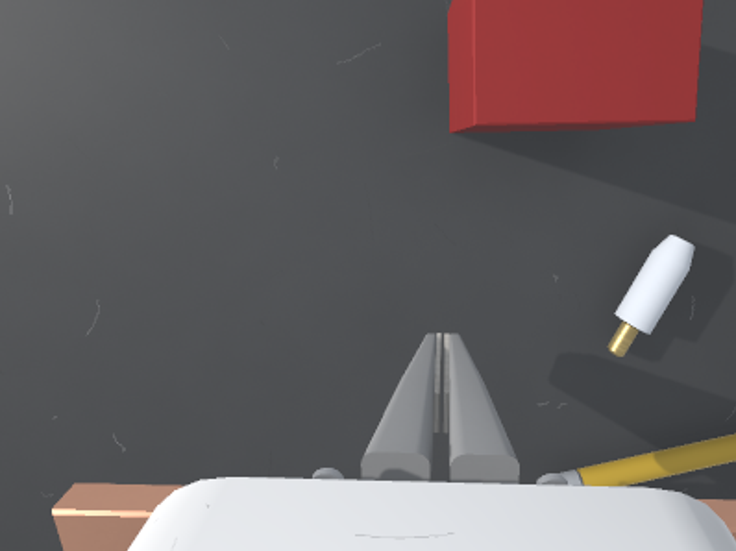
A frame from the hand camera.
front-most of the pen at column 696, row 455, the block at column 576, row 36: block
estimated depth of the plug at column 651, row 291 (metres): 0.13
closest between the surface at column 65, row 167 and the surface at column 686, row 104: surface at column 686, row 104
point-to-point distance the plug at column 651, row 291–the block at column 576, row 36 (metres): 0.09
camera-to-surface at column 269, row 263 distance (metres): 0.15
